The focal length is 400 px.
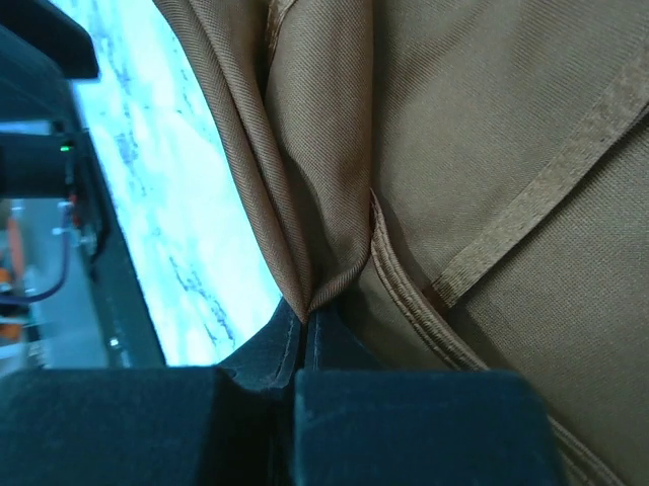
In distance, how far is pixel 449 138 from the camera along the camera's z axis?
107mm

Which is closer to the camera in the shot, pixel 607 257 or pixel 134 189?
pixel 607 257

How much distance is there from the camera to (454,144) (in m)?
0.11

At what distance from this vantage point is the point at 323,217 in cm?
11.4

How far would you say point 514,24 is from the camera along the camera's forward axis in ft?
0.30

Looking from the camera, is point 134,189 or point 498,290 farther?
point 134,189

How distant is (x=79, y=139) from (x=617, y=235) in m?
0.45

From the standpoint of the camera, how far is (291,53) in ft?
0.34

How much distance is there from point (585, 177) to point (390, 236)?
0.05 meters

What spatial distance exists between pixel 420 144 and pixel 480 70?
0.078 ft

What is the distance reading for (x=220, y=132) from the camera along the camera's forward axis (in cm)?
10.7

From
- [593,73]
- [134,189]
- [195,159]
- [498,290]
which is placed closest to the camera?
[593,73]

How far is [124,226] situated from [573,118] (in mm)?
327

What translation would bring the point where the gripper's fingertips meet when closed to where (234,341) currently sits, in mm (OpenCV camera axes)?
(-43, 32, 63)

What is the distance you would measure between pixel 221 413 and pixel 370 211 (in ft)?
0.29

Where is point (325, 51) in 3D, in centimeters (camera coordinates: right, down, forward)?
(-0.1, -4.9, 10.0)

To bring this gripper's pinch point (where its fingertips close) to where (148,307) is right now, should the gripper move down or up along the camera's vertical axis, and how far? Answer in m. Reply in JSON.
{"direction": "down", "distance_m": 0.028}

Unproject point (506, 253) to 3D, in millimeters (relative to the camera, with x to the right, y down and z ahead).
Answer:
(45, 2, 100)

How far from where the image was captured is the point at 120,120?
308 millimetres

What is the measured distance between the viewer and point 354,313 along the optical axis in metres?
0.13

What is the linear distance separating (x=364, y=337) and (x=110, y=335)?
34.2cm

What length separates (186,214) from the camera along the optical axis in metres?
0.24

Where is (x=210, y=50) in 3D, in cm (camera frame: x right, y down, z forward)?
(-3.1, -5.1, 10.3)

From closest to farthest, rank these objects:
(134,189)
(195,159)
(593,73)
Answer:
(593,73), (195,159), (134,189)

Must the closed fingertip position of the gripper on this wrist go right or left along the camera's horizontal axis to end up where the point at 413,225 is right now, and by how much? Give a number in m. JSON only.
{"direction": "right", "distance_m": 0.031}

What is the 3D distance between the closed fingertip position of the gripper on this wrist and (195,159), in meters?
0.12

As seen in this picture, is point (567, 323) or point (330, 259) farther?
point (330, 259)
